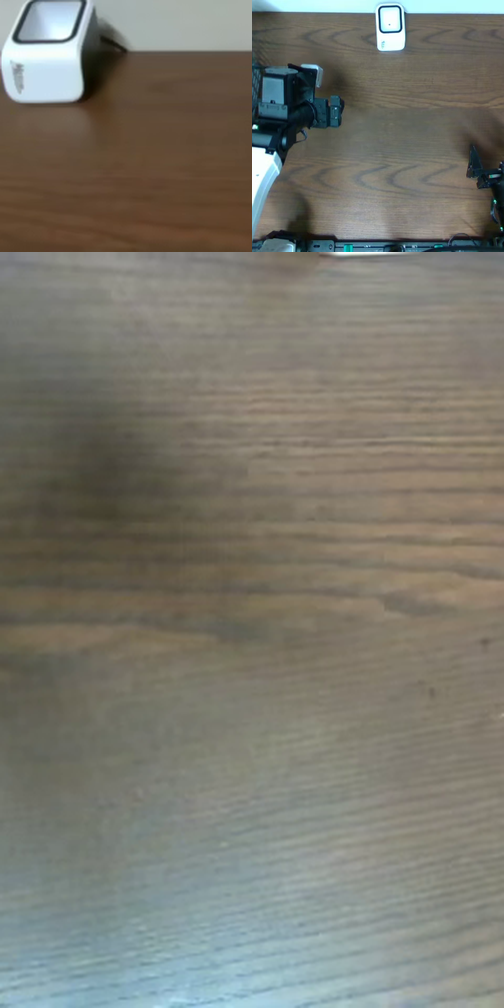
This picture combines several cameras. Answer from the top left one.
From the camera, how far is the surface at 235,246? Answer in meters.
Roughly 0.317 m from the viewpoint.

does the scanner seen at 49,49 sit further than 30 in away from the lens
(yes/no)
No.

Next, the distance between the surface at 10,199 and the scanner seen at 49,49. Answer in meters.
Roughly 0.178 m.

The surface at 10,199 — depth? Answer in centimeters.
It's 40.5 cm away.

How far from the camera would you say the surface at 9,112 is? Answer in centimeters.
Depth: 53.7 cm.

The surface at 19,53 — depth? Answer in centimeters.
52.1 cm from the camera.

